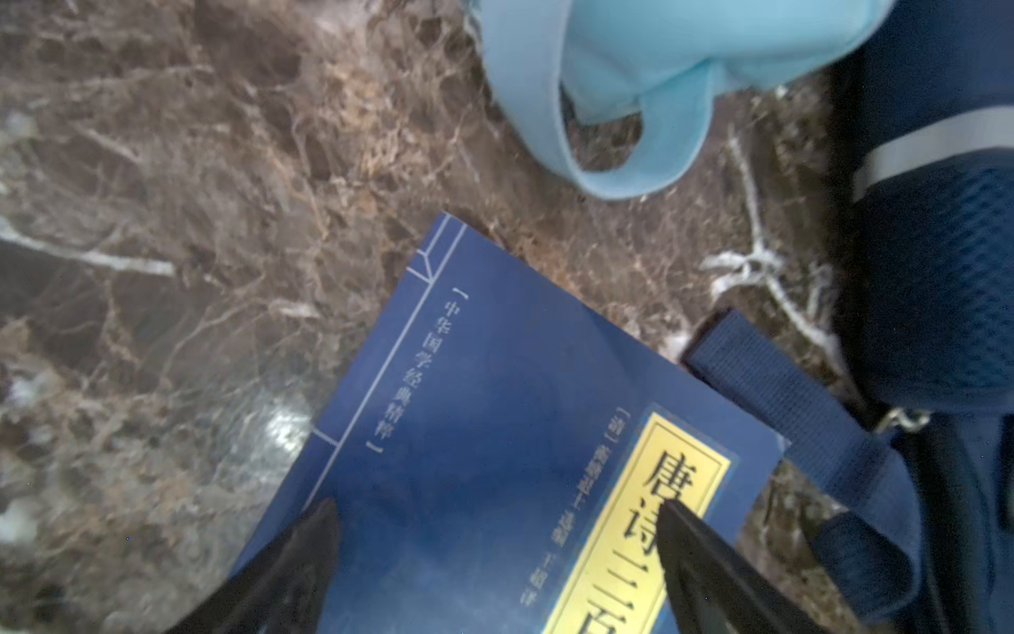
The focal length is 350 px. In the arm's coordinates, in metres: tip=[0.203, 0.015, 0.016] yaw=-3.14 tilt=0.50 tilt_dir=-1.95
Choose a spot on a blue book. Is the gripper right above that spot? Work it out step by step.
Blue book: pixel (482, 411)
Spot straight below the gripper: (484, 502)
Offset right in the picture ≈ 0.000 m
Offset up in the picture ≈ 0.025 m
Picture right, in the arm's axes = (cos(yaw), sin(yaw)) = (cos(-3.14), sin(-3.14)) = (-1.000, -0.002)
Picture up, in the arm's axes = (-sin(yaw), cos(yaw)) = (0.002, -1.000)
Move = offset right · picture right + offset up · picture up = 0.000 · (-1.000, -0.002) + 0.025 · (0.002, -1.000) = (0.000, -0.025) m
New position = tip + move = (0.203, 0.015) + (0.000, -0.025) = (0.203, -0.010) m
Distance to move = √(0.000² + (-0.025)²) = 0.025 m
Lined up (within 0.02 m)? 0.025 ≥ 0.02, so no
